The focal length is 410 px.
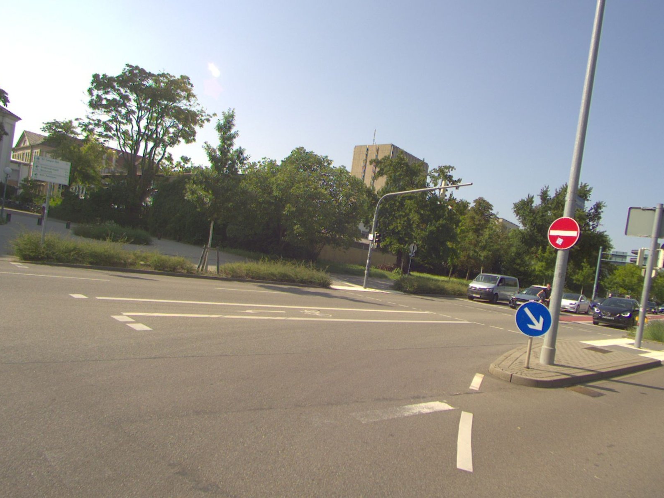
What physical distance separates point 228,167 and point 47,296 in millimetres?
10379

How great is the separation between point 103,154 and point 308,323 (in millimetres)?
43937

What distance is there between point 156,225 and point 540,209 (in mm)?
58573

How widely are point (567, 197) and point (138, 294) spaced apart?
76.5 metres

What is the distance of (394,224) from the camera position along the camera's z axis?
37289mm

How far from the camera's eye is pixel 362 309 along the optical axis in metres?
13.5

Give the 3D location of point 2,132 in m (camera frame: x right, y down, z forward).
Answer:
(-51.36, -17.44, 66.80)

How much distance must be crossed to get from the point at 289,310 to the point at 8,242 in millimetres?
13209

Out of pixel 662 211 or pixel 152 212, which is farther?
pixel 152 212

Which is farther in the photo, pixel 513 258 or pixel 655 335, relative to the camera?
pixel 513 258

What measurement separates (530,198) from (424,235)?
45.3 metres

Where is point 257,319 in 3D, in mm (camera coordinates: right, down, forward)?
(-1585, 1466, 8841)

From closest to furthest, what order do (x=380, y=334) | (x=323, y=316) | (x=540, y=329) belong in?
1. (x=540, y=329)
2. (x=380, y=334)
3. (x=323, y=316)

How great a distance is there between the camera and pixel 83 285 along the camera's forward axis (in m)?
10.4

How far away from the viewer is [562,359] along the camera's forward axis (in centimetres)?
823

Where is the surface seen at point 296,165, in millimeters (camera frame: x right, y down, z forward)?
(-2205, -5080, 26274)

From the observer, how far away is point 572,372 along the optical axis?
22.9 feet

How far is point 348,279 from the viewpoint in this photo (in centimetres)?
2623

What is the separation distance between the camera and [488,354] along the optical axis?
8.39 m

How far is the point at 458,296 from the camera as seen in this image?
1102 inches

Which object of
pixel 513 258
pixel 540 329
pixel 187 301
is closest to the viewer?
pixel 540 329

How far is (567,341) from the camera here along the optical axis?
11.1m

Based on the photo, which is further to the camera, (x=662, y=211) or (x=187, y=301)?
(x=662, y=211)
